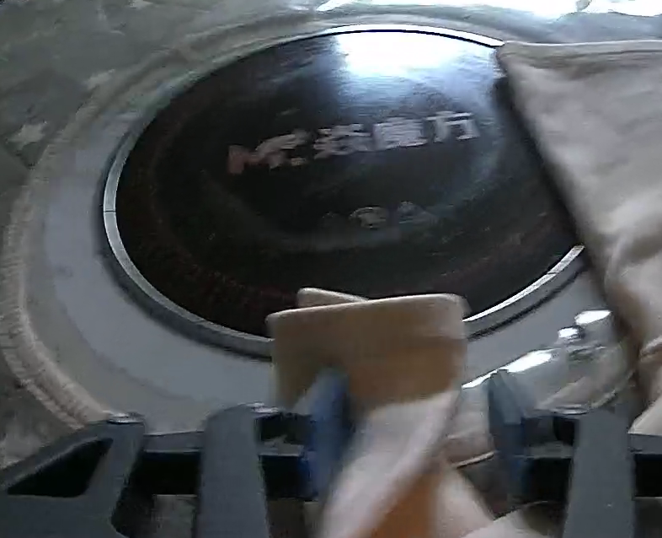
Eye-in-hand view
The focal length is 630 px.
1. depth from camera for the spot at pixel x=490, y=214
I need it in mm. Digits only.
233
2. I want to know how far the spot at pixel x=168, y=333 is from the camera. I need it in mm. Digits only.
211
3. Determine the additional camera distance of the spot at pixel x=254, y=26 over the spot at pixel x=451, y=60. I need it in mm. Digits only.
53
4. Of the two, the spot at pixel x=388, y=222 and the spot at pixel x=259, y=10, which is closest to the camera?
spot at pixel x=388, y=222
